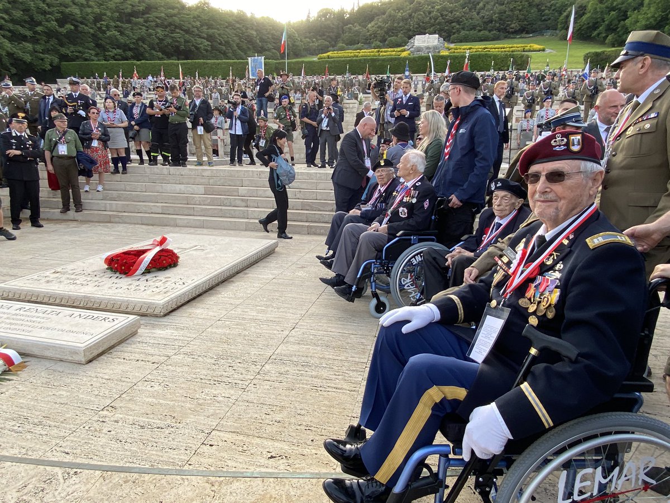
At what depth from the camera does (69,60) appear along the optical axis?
1710 inches

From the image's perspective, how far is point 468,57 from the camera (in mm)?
41312

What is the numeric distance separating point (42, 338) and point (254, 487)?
7.53 ft

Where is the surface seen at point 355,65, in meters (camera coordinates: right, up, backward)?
(2.01, 17.90, -45.84)

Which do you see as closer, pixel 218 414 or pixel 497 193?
pixel 218 414

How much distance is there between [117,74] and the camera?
139 feet

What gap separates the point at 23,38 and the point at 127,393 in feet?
155

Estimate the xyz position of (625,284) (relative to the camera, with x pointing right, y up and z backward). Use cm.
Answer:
(97, -11, -160)

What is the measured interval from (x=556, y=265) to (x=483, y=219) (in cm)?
202

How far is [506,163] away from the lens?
11.8 m

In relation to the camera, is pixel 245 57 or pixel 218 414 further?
pixel 245 57

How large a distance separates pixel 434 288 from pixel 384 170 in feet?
5.67

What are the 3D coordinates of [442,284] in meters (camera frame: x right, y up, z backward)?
(0.88, -0.27, -3.93)

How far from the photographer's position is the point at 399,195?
453cm

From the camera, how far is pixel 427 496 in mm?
2176

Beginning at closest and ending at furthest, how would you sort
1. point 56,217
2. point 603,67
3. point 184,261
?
point 184,261 → point 56,217 → point 603,67

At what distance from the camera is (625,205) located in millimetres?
2637

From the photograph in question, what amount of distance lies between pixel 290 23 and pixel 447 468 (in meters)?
85.1

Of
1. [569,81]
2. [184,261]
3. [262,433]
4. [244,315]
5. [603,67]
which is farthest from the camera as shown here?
[603,67]

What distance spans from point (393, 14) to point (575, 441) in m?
76.6

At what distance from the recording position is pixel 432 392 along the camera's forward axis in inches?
69.6

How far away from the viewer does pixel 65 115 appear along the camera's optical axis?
10.0 meters

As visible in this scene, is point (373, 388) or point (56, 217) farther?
point (56, 217)
